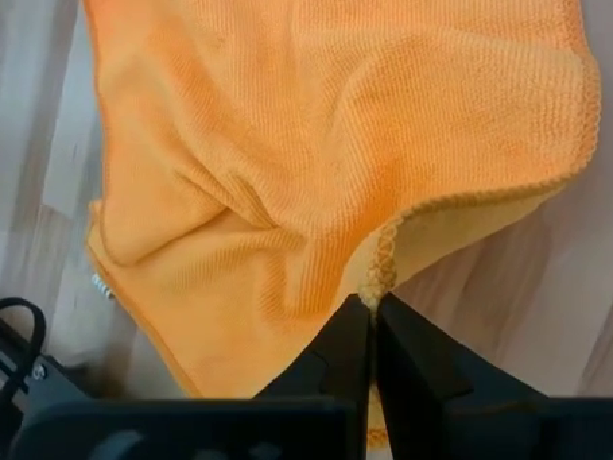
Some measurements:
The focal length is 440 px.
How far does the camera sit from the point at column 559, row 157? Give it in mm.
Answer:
About 135 millimetres
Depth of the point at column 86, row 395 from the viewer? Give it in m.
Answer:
About 0.25 metres
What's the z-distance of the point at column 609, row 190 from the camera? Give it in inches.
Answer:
About 6 inches
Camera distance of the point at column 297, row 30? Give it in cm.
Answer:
About 19 centimetres
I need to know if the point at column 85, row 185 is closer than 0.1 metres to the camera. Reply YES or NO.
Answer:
NO
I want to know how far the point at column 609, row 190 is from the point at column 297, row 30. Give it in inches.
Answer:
About 6 inches
